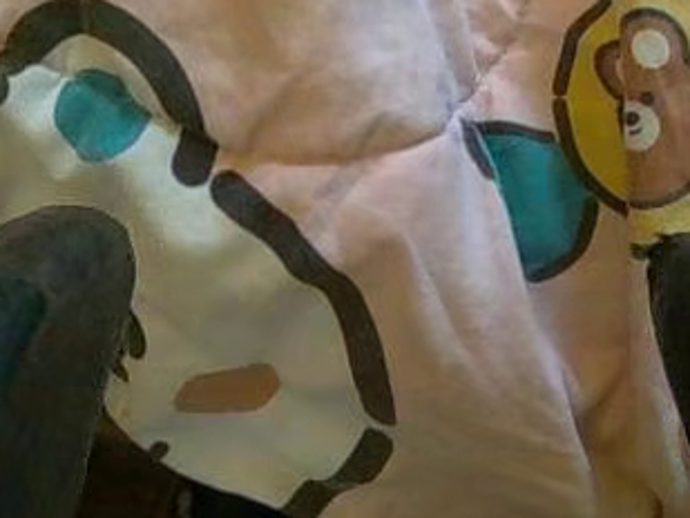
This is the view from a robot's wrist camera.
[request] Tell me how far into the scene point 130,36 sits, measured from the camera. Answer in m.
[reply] Around 0.201 m
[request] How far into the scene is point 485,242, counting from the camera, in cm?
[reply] Around 21.2 cm
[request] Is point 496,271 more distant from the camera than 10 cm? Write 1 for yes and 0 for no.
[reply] 1
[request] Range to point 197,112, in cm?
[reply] Around 19.8 cm
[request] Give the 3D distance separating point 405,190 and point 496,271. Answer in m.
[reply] Around 0.032 m
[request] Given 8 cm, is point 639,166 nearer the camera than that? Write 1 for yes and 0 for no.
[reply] 0
